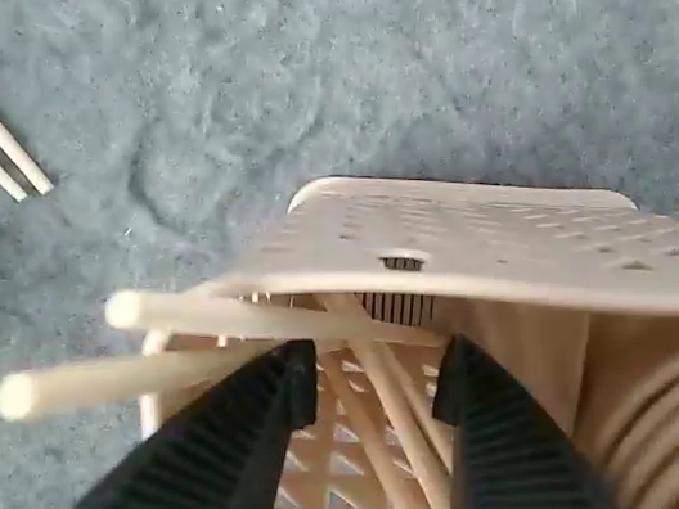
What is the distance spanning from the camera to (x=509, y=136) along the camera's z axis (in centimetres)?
24.4

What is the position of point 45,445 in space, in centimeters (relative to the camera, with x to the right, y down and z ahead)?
(-13.1, 8.5, 26.2)

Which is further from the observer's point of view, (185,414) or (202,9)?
(202,9)

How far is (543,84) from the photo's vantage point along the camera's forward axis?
0.240 meters

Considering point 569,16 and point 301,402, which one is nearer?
point 301,402

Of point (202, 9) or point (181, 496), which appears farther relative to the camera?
point (202, 9)

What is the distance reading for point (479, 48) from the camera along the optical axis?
234 millimetres

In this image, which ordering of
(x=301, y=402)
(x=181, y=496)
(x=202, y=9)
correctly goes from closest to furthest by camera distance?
(x=181, y=496)
(x=301, y=402)
(x=202, y=9)

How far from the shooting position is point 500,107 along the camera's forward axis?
24.0cm

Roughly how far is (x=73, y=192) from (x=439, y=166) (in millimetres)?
150

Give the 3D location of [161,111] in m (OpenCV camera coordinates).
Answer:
(-0.071, -0.057, 0.232)

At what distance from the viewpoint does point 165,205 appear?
24.1cm

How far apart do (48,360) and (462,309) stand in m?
0.178

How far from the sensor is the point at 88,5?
220 millimetres

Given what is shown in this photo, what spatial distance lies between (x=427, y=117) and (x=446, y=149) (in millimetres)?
16

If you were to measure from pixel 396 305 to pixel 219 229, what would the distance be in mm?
81

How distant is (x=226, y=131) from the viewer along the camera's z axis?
23.6 cm

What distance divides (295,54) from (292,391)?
0.508ft

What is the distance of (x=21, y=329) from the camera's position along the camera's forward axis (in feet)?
0.817

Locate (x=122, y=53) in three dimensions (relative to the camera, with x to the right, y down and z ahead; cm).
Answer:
(-8.3, -7.7, 22.6)

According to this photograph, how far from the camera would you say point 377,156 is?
242 millimetres

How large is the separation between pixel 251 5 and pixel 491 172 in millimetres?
118

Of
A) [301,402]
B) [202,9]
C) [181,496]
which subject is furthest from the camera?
[202,9]
